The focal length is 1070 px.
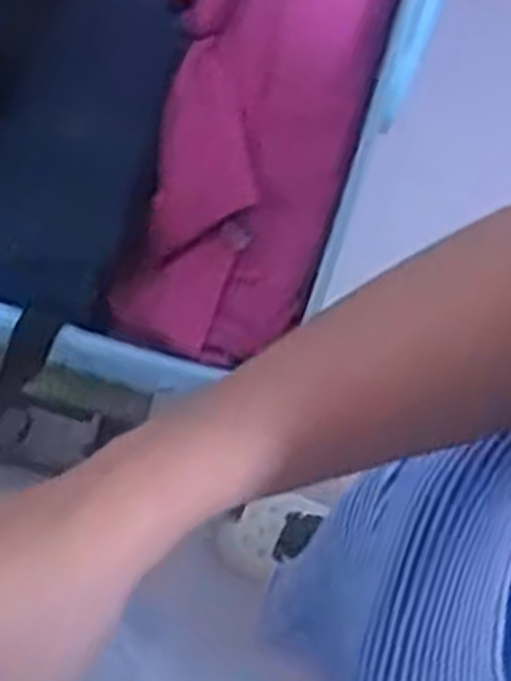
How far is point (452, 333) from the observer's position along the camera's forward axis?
0.400m

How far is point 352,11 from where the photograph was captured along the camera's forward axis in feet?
2.305

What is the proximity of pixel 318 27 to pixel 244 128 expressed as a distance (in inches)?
3.80

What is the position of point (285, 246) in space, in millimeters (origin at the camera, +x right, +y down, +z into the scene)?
(18, -58, 655)

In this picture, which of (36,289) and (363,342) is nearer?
(363,342)

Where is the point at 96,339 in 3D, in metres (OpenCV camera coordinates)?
(-0.089, 0.000, 0.593)

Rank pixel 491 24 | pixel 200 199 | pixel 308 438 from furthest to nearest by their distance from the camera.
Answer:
pixel 491 24, pixel 200 199, pixel 308 438

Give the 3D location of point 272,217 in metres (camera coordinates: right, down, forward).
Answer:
(0.010, -0.075, 0.652)

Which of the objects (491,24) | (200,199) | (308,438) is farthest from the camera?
(491,24)

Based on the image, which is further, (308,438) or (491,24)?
(491,24)

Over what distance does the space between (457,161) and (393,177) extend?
108mm

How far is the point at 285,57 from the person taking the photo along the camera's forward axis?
26.12 inches

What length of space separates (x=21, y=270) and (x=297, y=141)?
0.190 m

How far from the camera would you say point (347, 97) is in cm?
67.2

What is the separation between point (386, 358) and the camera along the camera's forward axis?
1.304ft

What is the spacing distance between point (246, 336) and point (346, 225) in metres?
1.228

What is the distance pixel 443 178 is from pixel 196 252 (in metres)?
1.223

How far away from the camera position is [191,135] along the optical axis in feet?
2.176

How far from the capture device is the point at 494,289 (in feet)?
1.312

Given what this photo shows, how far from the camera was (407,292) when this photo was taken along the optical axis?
1.329 ft

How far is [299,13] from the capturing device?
681 millimetres

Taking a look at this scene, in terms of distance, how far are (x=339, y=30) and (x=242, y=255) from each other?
0.166 metres
